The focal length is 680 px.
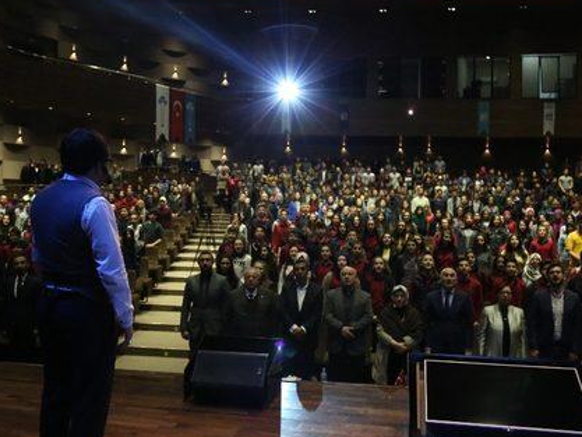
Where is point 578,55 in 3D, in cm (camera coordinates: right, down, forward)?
(918, -521, 2187)

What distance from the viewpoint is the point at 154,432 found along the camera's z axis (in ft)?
10.6

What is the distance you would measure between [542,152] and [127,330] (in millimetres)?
22348

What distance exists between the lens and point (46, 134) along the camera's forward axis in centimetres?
1953

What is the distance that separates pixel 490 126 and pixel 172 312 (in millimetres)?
16095

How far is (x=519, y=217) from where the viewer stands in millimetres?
11889

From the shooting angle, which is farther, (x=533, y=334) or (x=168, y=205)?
(x=168, y=205)

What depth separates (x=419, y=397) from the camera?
3.17 m

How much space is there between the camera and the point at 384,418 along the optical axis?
3535 millimetres

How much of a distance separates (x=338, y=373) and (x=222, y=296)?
1081mm

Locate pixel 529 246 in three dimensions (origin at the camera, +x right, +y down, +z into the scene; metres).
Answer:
(3.11, 0.36, 8.92)

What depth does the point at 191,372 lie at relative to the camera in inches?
146

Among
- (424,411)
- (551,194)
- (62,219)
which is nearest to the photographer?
(62,219)

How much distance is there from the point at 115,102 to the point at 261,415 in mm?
16957

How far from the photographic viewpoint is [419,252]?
7.76m

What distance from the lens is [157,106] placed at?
797 inches

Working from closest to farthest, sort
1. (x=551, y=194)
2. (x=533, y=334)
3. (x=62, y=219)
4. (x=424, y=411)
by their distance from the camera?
1. (x=62, y=219)
2. (x=424, y=411)
3. (x=533, y=334)
4. (x=551, y=194)

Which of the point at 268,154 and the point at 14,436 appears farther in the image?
the point at 268,154

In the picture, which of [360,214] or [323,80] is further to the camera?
[323,80]

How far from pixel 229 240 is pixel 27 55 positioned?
1187 cm

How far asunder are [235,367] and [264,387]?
0.20m

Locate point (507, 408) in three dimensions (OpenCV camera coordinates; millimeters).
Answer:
(965, 847, 3052)

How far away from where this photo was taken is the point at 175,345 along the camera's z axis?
24.4 ft
